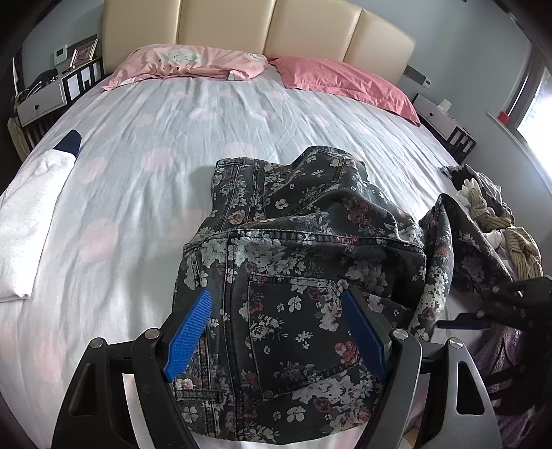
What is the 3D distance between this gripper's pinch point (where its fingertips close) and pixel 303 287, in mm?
105

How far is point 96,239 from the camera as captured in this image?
21.9 centimetres

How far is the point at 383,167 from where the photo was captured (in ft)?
1.473

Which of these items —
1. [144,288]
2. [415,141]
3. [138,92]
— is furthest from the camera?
[415,141]

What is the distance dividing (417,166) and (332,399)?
633 millimetres

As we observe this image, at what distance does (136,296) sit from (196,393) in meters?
0.126

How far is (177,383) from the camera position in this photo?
0.156m

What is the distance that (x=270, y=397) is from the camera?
0.540 ft

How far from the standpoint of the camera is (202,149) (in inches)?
14.08

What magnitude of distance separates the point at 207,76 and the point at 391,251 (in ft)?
2.667

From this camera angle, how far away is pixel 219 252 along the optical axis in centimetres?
20.1

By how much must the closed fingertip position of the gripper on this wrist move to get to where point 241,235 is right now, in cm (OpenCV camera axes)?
(-3.2, -3.3, 7.1)

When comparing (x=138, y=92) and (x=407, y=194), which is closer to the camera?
(x=407, y=194)

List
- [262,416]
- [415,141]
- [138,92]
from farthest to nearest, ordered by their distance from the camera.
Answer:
[415,141]
[138,92]
[262,416]

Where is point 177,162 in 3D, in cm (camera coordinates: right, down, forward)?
(-17.1, -12.3, 32.6)

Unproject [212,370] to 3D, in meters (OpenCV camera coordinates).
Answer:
(-0.064, 0.138, 0.175)

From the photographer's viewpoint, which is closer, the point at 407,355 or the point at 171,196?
the point at 407,355

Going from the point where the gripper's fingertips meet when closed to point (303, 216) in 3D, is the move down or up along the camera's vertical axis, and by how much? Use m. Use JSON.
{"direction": "up", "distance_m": 0.052}

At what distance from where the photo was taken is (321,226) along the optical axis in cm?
22.0

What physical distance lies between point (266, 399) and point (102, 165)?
17.86 inches

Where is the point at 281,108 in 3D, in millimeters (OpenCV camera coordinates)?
(17, -349, 519)

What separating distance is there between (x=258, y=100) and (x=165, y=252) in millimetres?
508

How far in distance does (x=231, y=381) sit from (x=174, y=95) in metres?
0.695

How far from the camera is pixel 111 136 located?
0.341 m

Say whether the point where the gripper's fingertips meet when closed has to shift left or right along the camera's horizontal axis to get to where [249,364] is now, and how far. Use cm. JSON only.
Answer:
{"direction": "left", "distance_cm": 2.6}

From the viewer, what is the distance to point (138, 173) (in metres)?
0.297
